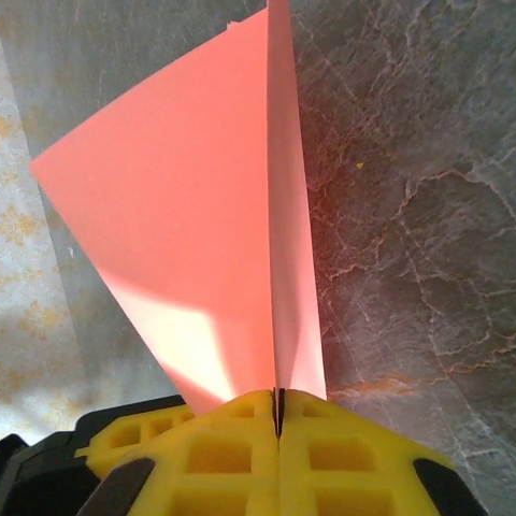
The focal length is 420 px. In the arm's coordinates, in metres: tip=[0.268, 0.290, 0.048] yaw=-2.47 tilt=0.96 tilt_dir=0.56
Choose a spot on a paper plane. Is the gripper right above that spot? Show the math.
Paper plane: at (225, 247)
Spot straight below the gripper: (382, 363)
Offset right in the image ~ -0.038 m
Offset up in the image ~ 0.026 m
Image right, in the arm's axes = (cos(yaw), sin(yaw)) = (cos(-2.47), sin(-2.47)) = (-0.783, -0.622)
Image up, in the arm's axes = (-sin(yaw), cos(yaw)) = (0.622, -0.783)
Move = offset right * image right + offset up * image up = -0.038 * (-0.783, -0.622) + 0.026 * (0.622, -0.783) = (0.046, 0.003) m
New position = tip + move = (0.268, 0.290) + (0.046, 0.003) = (0.314, 0.293) m
Length of the move = sqrt(0.046**2 + 0.003**2) = 0.046 m
Lined up (within 0.02 m)? 0.046 >= 0.02, so no
